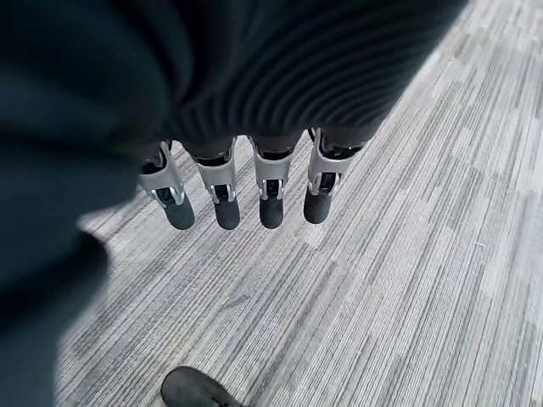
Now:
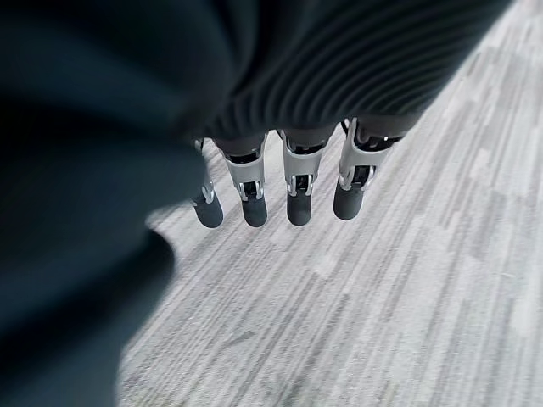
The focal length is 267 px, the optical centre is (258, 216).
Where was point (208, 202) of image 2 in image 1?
moved
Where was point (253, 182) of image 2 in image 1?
moved
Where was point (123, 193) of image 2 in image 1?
on the gripper
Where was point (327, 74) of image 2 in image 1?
on the gripper
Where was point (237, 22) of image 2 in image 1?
moved
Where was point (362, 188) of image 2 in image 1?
moved
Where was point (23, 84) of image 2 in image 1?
on the gripper
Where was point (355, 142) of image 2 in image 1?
on the gripper
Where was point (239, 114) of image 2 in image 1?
on the gripper
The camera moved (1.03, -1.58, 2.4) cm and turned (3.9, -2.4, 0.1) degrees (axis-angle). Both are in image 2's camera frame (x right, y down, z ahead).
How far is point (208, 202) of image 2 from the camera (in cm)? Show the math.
In image 1: it moved, so can't triangulate
Depth ≈ 16.9 cm
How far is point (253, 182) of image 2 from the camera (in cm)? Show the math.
In image 1: it moved, so can't triangulate
Depth ≈ 14.5 cm
